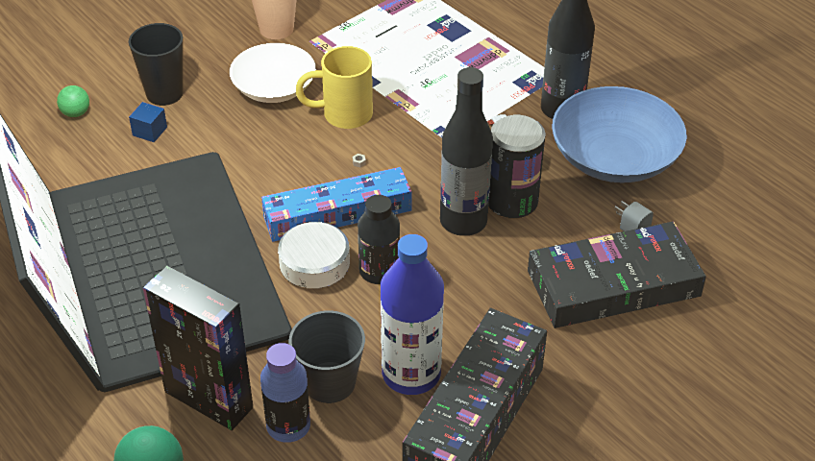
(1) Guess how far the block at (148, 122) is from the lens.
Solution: 6 ft
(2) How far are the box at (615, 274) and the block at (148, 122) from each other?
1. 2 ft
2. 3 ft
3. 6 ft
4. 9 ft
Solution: 1
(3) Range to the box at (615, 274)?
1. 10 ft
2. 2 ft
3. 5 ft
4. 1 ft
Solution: 3
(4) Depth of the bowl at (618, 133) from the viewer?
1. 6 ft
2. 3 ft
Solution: 1
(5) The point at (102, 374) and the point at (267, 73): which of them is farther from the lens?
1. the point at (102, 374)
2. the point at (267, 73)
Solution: 2
